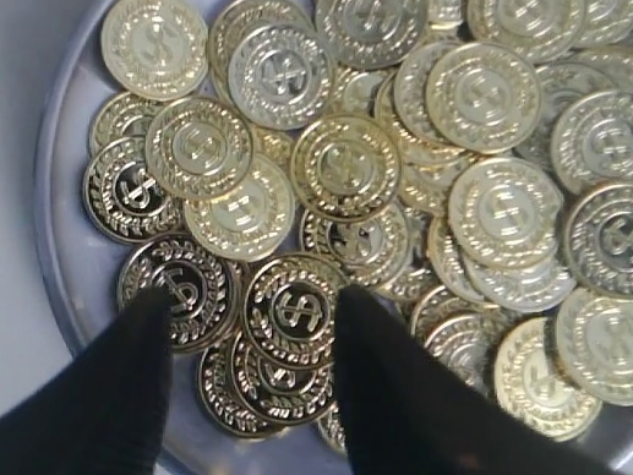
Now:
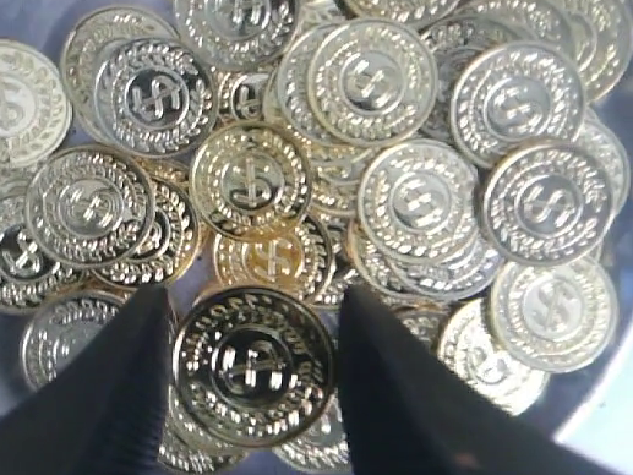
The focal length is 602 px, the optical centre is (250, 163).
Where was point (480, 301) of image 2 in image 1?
[545, 319]
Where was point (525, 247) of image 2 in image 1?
[599, 275]
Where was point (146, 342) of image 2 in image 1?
on the gripper
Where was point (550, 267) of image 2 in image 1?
[618, 301]
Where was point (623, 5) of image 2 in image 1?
out of view
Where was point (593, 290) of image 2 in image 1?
out of view
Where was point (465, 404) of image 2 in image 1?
on the gripper
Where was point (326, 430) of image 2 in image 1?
hidden
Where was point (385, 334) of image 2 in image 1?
on the gripper
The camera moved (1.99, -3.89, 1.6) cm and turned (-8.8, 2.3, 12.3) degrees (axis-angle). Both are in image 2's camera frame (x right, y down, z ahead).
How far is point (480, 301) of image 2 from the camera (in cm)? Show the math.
In image 1: (545, 319)
Lens distortion: small
Corrected for the turn = (545, 319) rotated by (8.8, -2.3, -12.3) degrees = (526, 161)
Shift in y = 161 - 301 = -140 px
Pixels from centre = 161 - 163 = -2 px
Depth = (focal length × move down - pixels from centre × move ahead) / shift = (602 × (-3.89) - (-2) × 1.6) / (-140) = (-2341.78 - (-3.2)) / (-140) = -2338.58 / (-140) = 16.7 cm
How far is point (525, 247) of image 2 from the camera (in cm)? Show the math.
In image 1: (599, 275)
Lens distortion: small
Corrected for the turn = (599, 275) rotated by (8.8, -2.3, -12.3) degrees = (571, 109)
Shift in y = 109 - 247 = -138 px
Pixels from centre = 109 - 163 = -54 px
Depth = (focal length × move down - pixels from centre × move ahead) / shift = (602 × (-3.89) - (-54) × 1.6) / (-138) = (-2341.78 - (-86.4)) / (-138) = -2255.38 / (-138) = 16.3 cm
